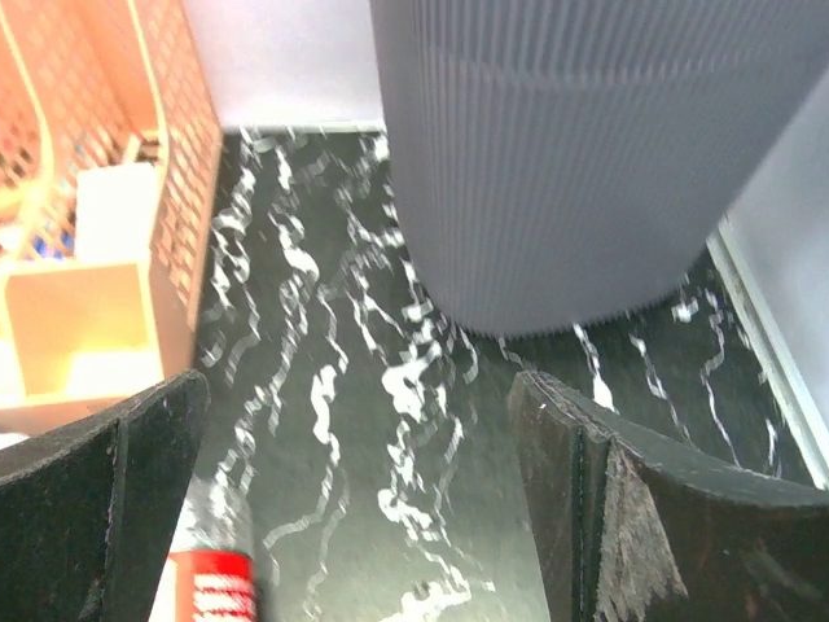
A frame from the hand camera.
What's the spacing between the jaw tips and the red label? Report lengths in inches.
6.0
